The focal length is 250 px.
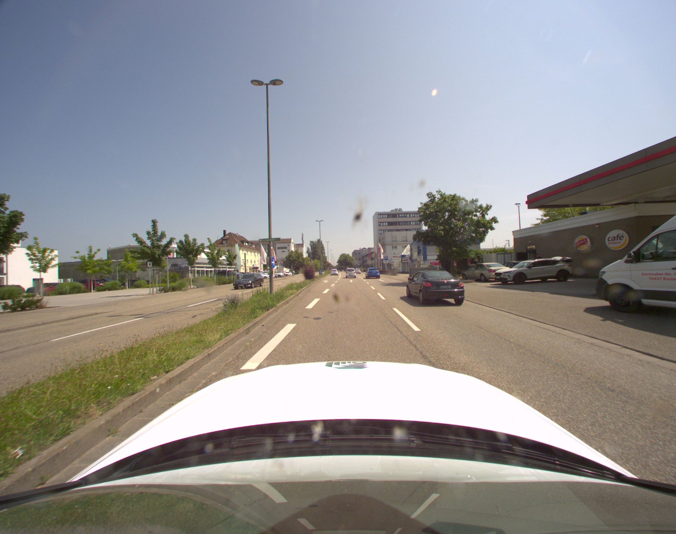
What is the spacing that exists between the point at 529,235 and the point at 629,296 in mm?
19923

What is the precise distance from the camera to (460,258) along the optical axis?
73.5 feet

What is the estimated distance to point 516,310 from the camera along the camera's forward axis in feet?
27.7

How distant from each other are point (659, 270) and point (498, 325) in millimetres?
3838

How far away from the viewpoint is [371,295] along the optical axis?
587 inches

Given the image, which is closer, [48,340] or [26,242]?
[48,340]

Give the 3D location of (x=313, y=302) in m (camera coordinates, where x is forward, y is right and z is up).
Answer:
(11.91, -1.36, -1.74)

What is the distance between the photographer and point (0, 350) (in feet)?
20.3

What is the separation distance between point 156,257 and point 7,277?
3742 centimetres

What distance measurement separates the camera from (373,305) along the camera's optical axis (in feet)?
34.6

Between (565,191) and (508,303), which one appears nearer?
(508,303)

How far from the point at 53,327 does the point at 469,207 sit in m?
25.3

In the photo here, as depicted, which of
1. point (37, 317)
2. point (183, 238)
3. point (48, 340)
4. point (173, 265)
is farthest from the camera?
point (173, 265)

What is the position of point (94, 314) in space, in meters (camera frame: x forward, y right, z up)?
(11.50, -11.28, -2.19)

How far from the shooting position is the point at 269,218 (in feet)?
38.3

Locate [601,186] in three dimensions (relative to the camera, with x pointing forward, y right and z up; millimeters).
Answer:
(12039, 12319, 3702)

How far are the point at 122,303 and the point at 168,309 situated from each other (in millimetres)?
6029

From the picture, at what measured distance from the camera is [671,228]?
19.4 feet

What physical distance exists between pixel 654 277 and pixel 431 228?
15395 mm

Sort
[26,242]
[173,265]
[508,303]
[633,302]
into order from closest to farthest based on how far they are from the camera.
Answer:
1. [633,302]
2. [508,303]
3. [26,242]
4. [173,265]

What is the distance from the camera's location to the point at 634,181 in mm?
11911

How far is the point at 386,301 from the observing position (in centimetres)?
1198

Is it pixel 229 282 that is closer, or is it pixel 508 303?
pixel 508 303
